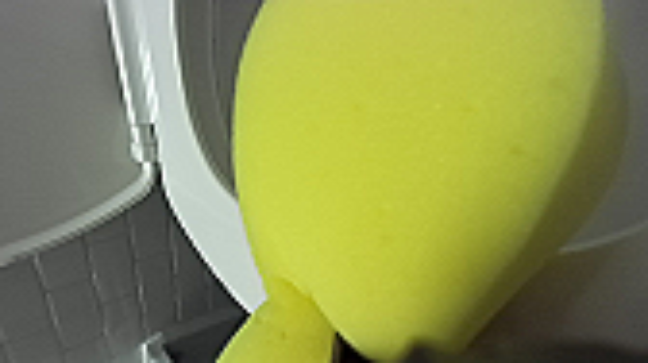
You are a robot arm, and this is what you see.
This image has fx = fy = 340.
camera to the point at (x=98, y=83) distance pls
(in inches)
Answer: It's roughly 13 in from the lens.
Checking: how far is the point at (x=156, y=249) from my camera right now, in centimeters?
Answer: Roughly 74 cm.
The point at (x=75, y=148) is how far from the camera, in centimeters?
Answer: Somewhere near 32 cm.
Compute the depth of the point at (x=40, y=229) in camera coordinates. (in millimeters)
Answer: About 326 mm from the camera.
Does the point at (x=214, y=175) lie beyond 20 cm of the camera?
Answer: yes
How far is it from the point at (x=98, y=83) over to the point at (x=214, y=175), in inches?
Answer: I'd say 6 in.
